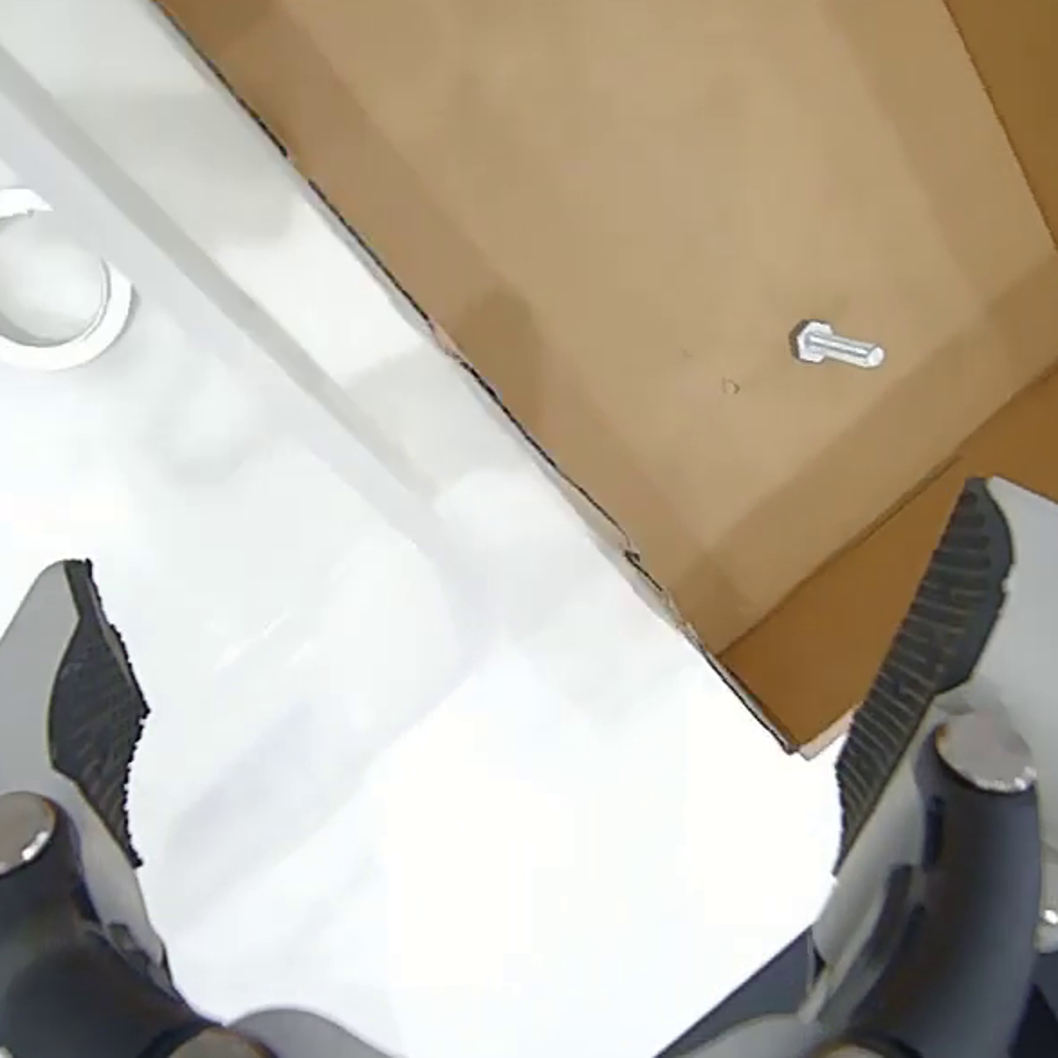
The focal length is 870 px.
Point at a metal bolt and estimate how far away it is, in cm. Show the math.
Position in the image: (817, 348)
Edge pixels: (791, 339), (884, 348)
Span in the image = √((884 - 791)² + (348 - 339)²) = 93 px
Real span ≈ 3.3 cm
Distance = focal length × real span / span in the image = 870 × 3.3 / 93 = 30.9 cm
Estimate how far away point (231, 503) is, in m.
0.28
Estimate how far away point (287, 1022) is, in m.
0.06
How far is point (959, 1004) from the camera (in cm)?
6.4
